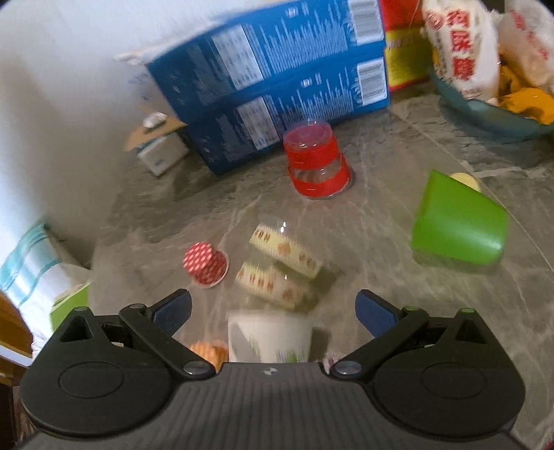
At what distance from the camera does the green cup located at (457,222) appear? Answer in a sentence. It's 16.4 centimeters away.
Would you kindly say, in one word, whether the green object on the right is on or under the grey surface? On
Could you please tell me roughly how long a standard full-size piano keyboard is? A standard full-size piano keyboard is roughly 1.2 metres long.
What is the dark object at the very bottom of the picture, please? The gripper's two black fingers
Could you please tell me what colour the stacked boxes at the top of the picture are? The stacked boxes are blue.
